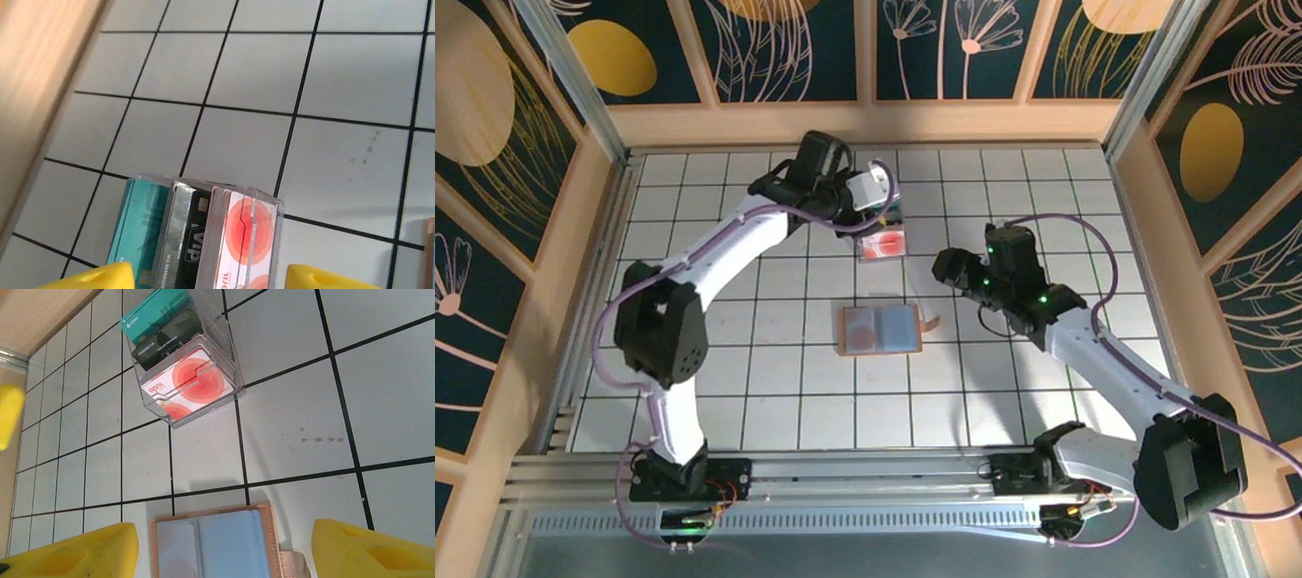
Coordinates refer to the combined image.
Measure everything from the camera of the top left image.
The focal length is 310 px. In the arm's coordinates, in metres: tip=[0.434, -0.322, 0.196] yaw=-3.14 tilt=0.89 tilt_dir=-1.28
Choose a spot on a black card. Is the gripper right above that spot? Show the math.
Black card: pixel (186, 244)
Where the gripper would land: (278, 286)
Gap right in the image: about -0.064 m
Gap up in the image: about 0.032 m
Image right, in the arm's axes = (cos(yaw), sin(yaw)) = (cos(-3.14), sin(-3.14)) = (-1.000, -0.002)
Image up, in the arm's axes = (-sin(yaw), cos(yaw)) = (0.002, -1.000)
Move = gap right * image right + gap up * image up = -0.064 * (-1.000, -0.002) + 0.032 * (0.002, -1.000) = (0.064, -0.032) m
Target = tip + move = (0.434, -0.322) + (0.064, -0.032) = (0.498, -0.354) m
Length of the move = sqrt(0.064^2 + (-0.032)^2) = 0.072 m
Lined up (within 0.02 m)? 0.072 >= 0.02, so no
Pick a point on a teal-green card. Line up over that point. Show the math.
Teal-green card: pixel (138, 229)
Where the gripper would land: (278, 286)
Gap right in the image: about -0.099 m
Gap up in the image: about 0.042 m
Image right, in the arm's axes = (cos(yaw), sin(yaw)) = (cos(-3.14), sin(-3.14)) = (-1.000, -0.002)
Image up, in the arm's axes = (-sin(yaw), cos(yaw)) = (0.002, -1.000)
Move = gap right * image right + gap up * image up = -0.099 * (-1.000, -0.002) + 0.042 * (0.002, -1.000) = (0.099, -0.042) m
Target = tip + move = (0.434, -0.322) + (0.099, -0.042) = (0.533, -0.364) m
Length of the move = sqrt(0.099^2 + (-0.042)^2) = 0.108 m
Lined up already (within 0.02 m)? 0.108 >= 0.02, so no
